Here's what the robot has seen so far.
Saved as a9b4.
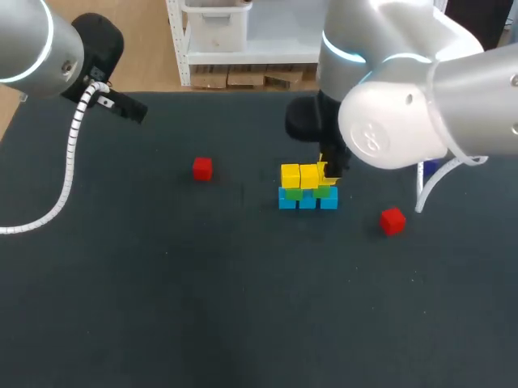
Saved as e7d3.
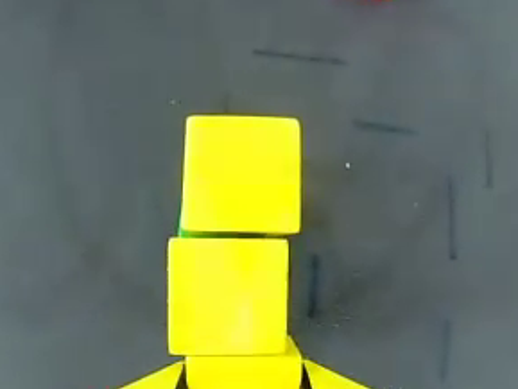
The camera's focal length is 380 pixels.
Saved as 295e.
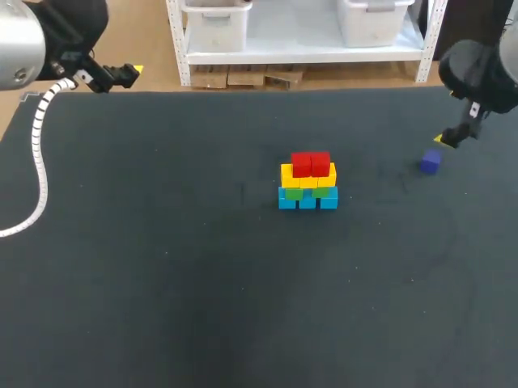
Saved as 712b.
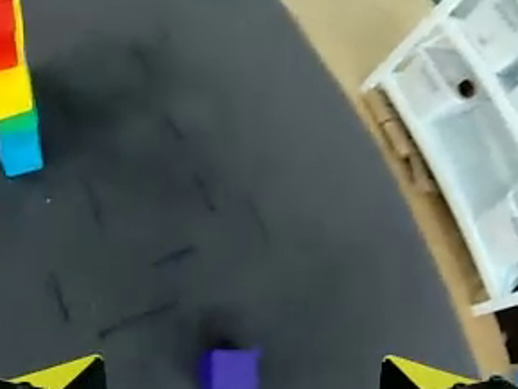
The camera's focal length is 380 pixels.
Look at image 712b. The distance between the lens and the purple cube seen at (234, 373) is 21.6 centimeters.
